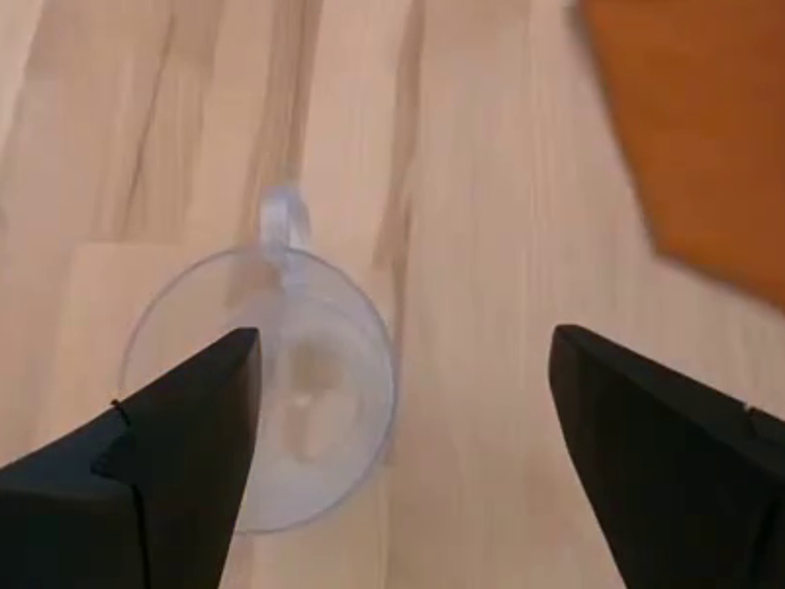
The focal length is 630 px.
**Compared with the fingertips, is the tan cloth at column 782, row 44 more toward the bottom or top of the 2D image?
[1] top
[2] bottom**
[1] top

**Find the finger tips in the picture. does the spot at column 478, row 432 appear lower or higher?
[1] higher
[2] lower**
[2] lower

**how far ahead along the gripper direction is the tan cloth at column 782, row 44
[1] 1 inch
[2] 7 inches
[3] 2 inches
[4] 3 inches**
[2] 7 inches

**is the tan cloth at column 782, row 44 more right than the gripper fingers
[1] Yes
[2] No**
[1] Yes

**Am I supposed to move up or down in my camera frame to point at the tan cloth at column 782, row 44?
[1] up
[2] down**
[1] up

